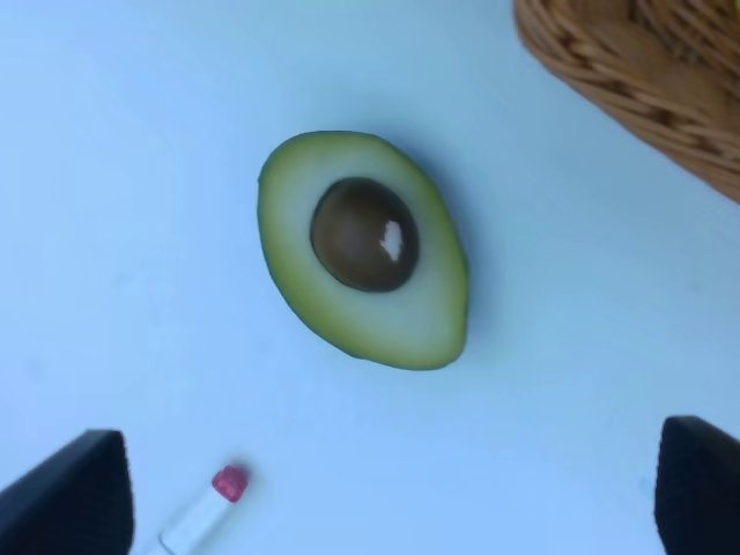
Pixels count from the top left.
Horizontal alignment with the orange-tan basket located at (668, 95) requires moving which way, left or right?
Right

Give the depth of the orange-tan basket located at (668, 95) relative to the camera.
Approximately 0.21 m

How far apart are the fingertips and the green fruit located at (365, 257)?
Approximately 0.13 m

